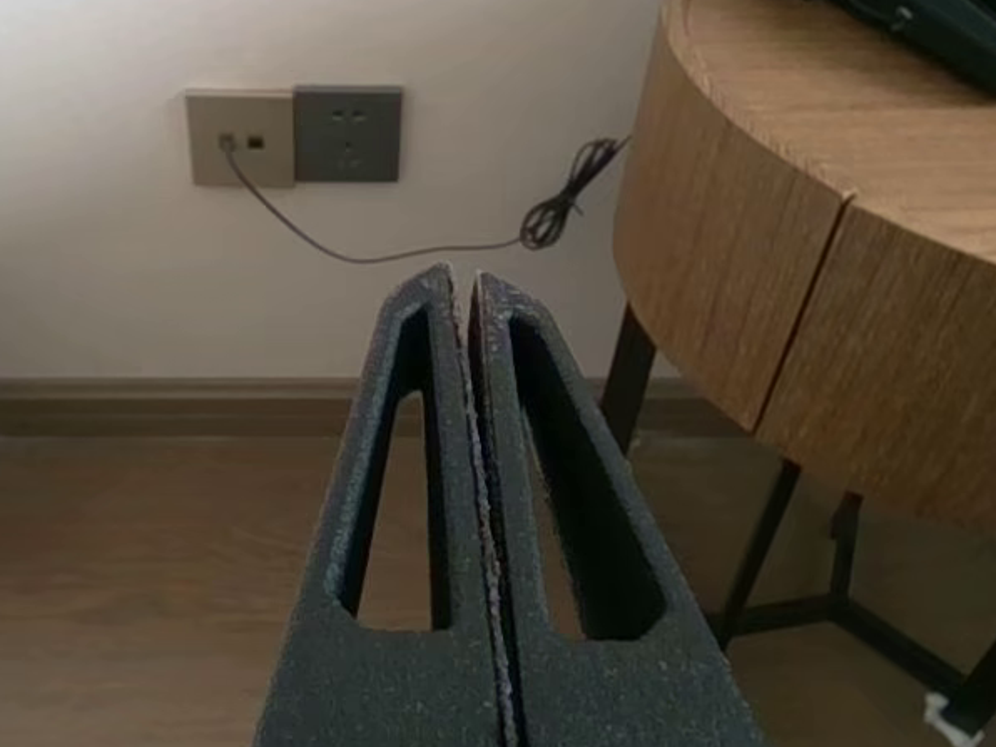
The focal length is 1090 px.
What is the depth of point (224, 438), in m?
1.142
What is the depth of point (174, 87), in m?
0.893
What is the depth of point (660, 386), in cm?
113.8
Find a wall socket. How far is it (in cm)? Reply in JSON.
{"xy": [228, 114], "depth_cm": 90.5}
